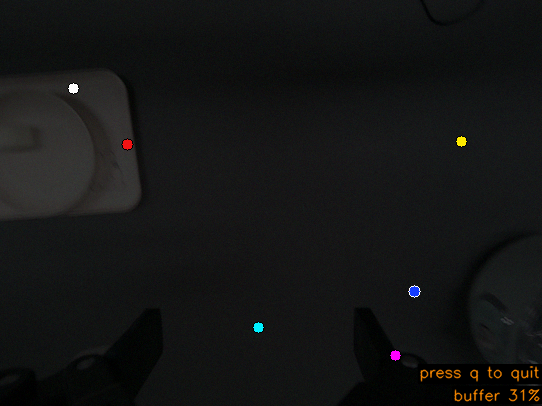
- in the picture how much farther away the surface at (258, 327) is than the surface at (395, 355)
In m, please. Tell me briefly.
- Looks like 0.466 m.
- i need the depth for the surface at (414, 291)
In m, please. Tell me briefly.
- Depth: 0.560 m.
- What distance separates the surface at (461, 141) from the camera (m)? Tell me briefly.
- That's 0.517 m.
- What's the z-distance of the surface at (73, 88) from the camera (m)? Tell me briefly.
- The camera is 0.519 m from the surface at (73, 88).
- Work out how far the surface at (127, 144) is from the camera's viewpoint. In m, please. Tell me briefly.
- Its depth is about 0.530 m.
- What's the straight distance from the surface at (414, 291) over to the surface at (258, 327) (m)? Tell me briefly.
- 0.277 m or so.
